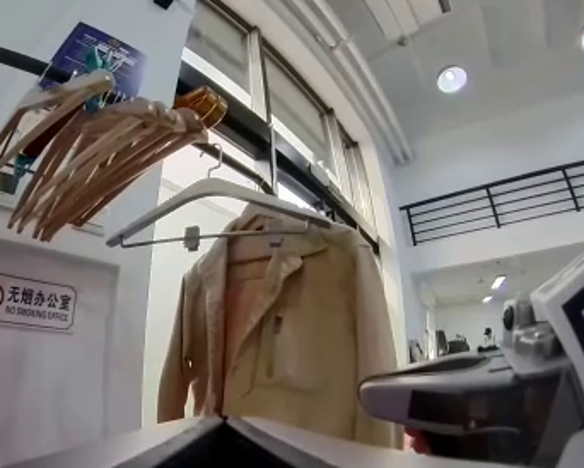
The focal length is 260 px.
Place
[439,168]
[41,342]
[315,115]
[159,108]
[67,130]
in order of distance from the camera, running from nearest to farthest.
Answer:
[159,108] → [67,130] → [41,342] → [315,115] → [439,168]

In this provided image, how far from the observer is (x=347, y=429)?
1.072 feet

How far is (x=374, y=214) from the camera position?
13.744 feet

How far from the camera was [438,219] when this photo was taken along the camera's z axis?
4.674m

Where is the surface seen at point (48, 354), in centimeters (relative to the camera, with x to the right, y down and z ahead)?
(-52.6, 24.9, 35.9)

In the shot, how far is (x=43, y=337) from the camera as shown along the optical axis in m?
0.363

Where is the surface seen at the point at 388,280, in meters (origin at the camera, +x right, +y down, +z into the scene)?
(1.392, 0.630, 3.710)

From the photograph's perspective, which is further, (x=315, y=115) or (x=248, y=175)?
(x=315, y=115)

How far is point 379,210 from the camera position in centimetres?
416.5

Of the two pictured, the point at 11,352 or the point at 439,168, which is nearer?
the point at 11,352

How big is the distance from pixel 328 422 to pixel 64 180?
0.519m

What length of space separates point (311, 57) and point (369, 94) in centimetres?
135.4

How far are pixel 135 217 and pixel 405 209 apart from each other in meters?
4.998

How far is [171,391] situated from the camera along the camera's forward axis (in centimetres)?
49.4

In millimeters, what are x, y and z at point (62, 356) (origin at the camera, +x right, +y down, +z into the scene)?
(-507, 260, 383)

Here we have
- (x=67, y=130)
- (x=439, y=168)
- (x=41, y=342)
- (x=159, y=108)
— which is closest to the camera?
(x=159, y=108)

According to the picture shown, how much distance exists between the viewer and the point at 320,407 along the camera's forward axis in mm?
365

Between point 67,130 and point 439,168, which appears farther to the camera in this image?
point 439,168

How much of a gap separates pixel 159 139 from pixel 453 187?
17.930 feet

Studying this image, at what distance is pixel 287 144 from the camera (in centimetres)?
221.0

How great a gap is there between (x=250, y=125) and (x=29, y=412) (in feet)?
6.421

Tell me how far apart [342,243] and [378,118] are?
4837mm

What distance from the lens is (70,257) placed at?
0.460 meters
